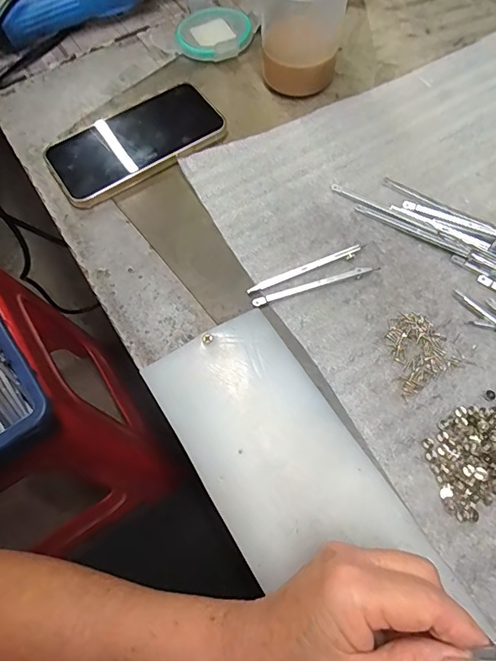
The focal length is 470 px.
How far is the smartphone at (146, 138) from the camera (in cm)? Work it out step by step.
Opposite edges: (58, 182), (210, 103)
Physical size parallel to the image plane ≈ 14.8 cm
Apparent size = √((210 - 58)² + (182 - 103)²) = 171 px
Depth = focal length · physical size / apparent size = 470 · 14.8 / 171 = 40.7 cm
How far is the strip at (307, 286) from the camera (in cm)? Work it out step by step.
Opposite edges: (252, 305), (376, 269)
Physical size parallel to the image plane ≈ 9.3 cm
Apparent size = √((376 - 252)² + (305 - 269)²) = 129 px
Depth = focal length · physical size / apparent size = 470 · 9.3 / 129 = 33.9 cm
